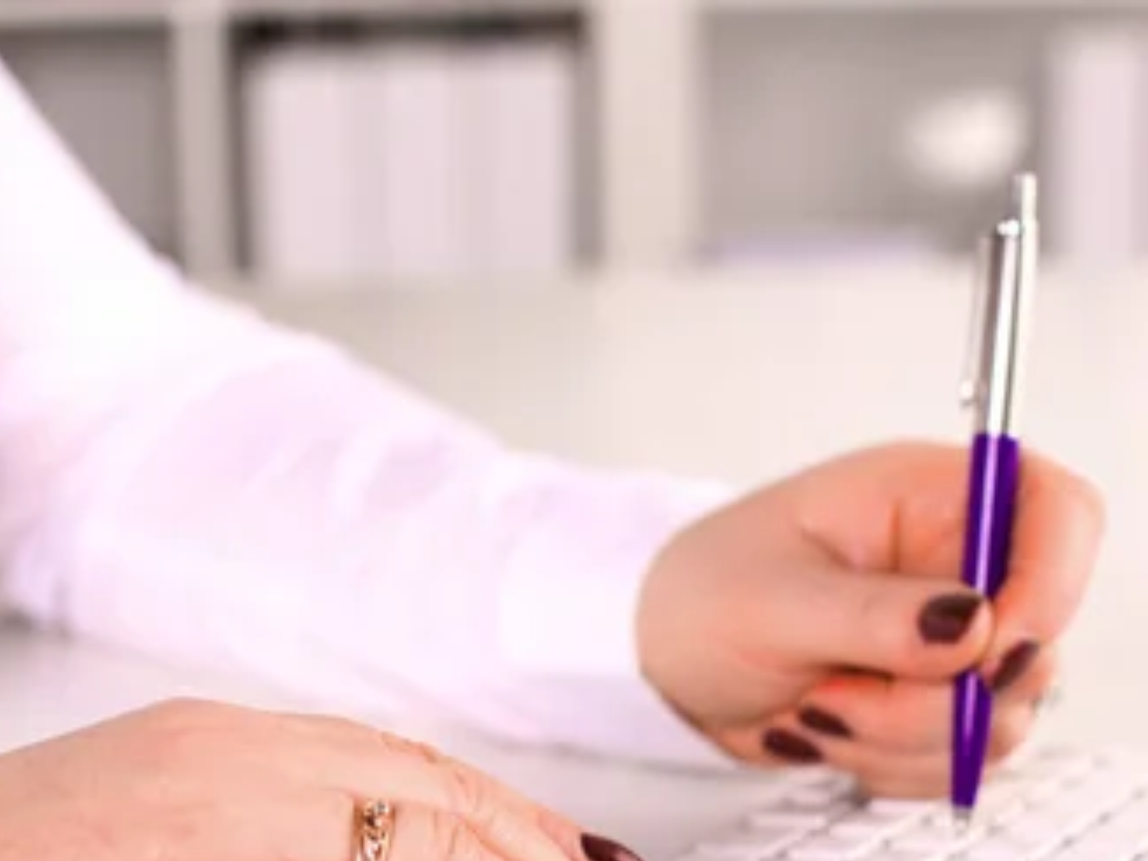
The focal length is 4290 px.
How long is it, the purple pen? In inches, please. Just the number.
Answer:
5.2
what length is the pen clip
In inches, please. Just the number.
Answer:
1.5
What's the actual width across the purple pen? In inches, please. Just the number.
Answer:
0.3
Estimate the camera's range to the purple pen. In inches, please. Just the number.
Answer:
34.5
